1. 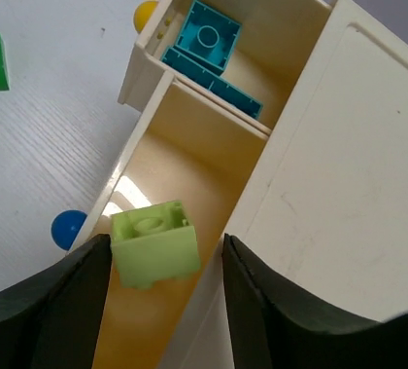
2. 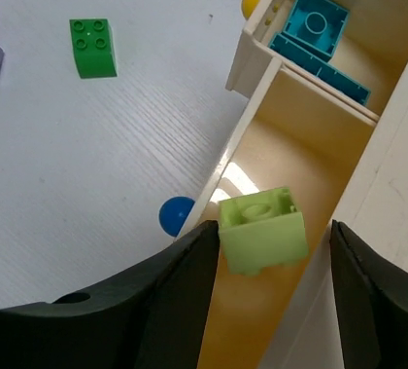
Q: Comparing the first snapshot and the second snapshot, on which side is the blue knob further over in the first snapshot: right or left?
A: Left
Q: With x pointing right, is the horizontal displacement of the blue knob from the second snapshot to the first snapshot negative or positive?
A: Negative
